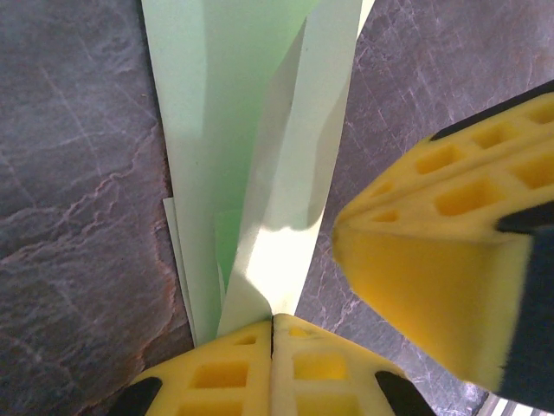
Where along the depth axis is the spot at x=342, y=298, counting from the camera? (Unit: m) 0.116 meters.
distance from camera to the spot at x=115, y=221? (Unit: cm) 7.4 centimeters.
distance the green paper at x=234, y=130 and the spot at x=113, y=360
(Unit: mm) 61 millimeters.
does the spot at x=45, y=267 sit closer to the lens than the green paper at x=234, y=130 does Yep.
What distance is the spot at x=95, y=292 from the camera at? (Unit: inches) 2.8 inches.
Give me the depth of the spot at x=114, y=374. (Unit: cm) 7.2 centimeters.
